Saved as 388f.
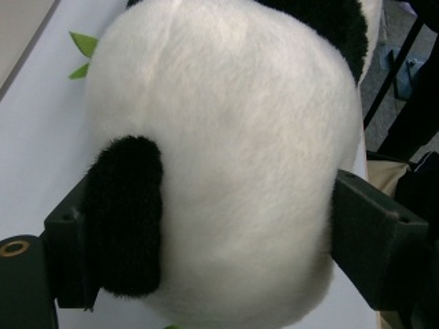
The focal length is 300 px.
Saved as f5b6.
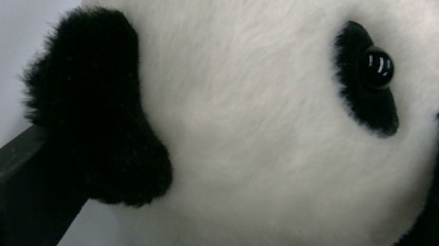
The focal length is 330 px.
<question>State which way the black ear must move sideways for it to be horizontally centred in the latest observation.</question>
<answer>right</answer>
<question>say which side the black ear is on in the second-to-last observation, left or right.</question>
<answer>left</answer>
